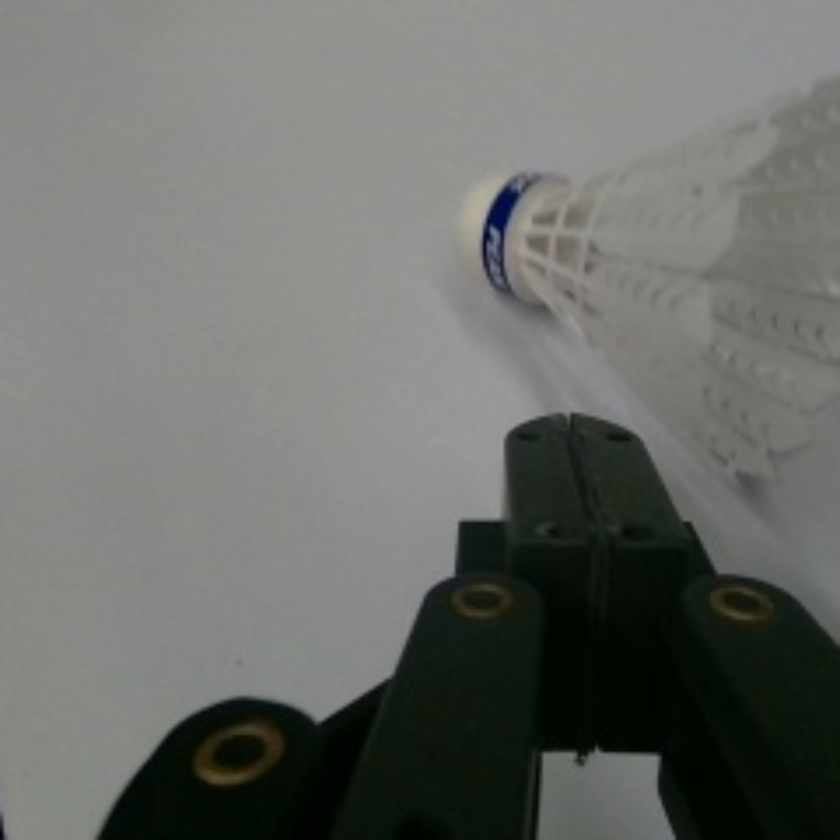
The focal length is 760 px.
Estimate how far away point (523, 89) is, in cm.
19.6
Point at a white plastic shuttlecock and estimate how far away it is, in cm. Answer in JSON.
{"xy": [705, 257], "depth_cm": 11.1}
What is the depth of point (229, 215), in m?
0.201
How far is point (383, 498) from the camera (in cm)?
15.5
